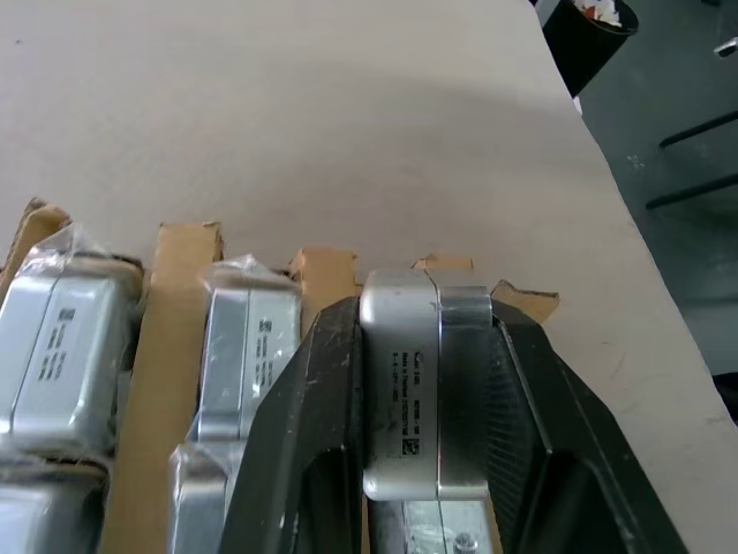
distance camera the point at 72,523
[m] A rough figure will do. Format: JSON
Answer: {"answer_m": 0.09}
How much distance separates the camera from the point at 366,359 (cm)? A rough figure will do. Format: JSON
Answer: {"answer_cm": 8}
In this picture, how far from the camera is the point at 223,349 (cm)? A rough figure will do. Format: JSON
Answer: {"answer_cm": 12}
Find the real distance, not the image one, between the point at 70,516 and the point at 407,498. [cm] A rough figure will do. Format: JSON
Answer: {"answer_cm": 7}
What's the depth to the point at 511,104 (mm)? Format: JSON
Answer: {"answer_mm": 281}
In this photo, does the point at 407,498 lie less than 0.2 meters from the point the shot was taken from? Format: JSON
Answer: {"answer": true}
